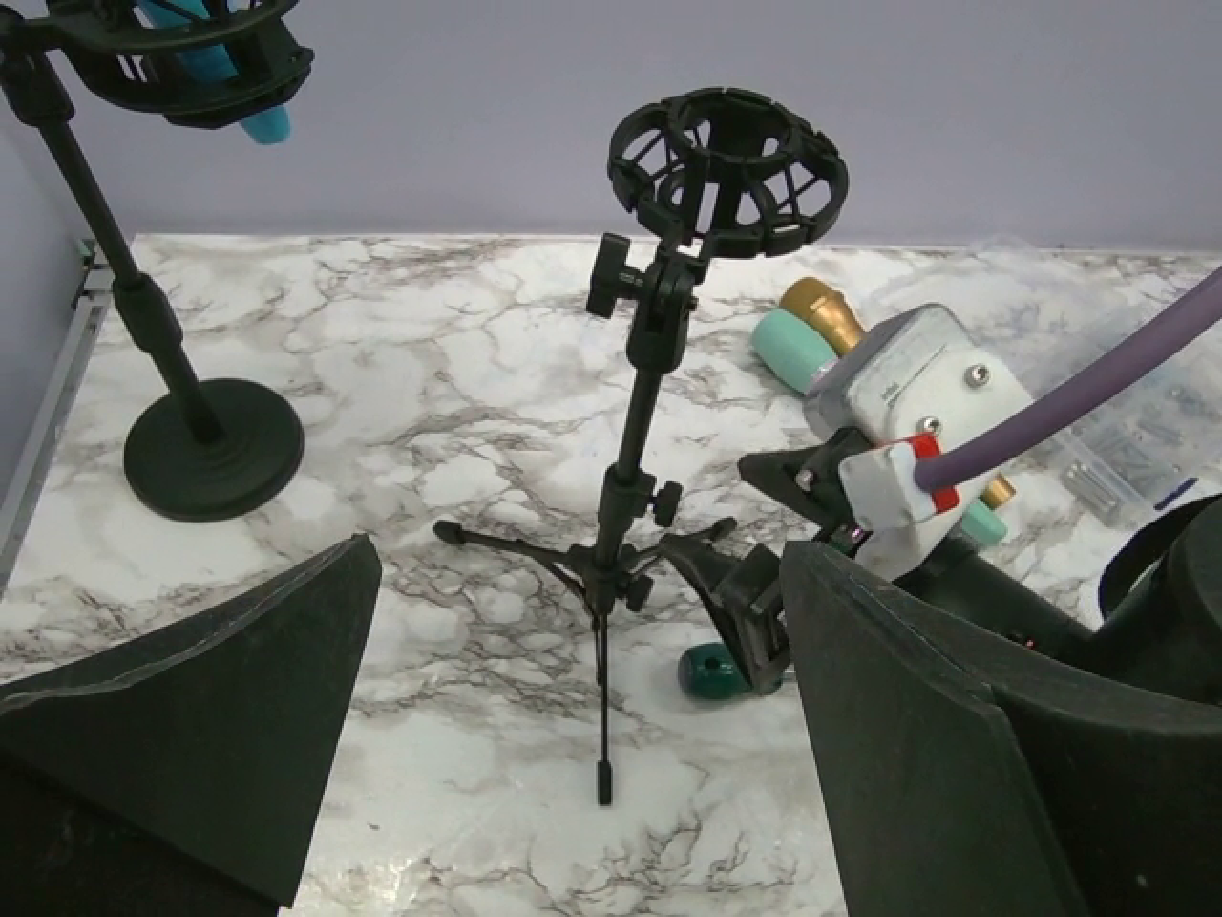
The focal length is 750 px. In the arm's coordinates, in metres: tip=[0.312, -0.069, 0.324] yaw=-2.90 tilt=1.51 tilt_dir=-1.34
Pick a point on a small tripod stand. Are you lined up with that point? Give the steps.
Small tripod stand: pixel (732, 142)
Going straight down, the gripper lands at: (536, 843)
Offset right in the picture ~ 0.056 m
Offset up in the picture ~ 0.208 m
Picture right, in the arm's axes = (cos(yaw), sin(yaw)) = (cos(-2.90), sin(-2.90)) = (-0.971, -0.239)
Picture up, in the arm's axes = (-sin(yaw), cos(yaw)) = (0.239, -0.971)
Move = offset right * picture right + offset up * picture up = 0.056 * (-0.971, -0.239) + 0.208 * (0.239, -0.971) = (-0.005, -0.215) m
New position = tip + move = (0.312, -0.069) + (-0.005, -0.215) = (0.307, -0.284) m
Length of the move = sqrt((-0.005)**2 + (-0.215)**2) = 0.215 m
Lined up (within 0.02 m)? 0.215 >= 0.02, so no
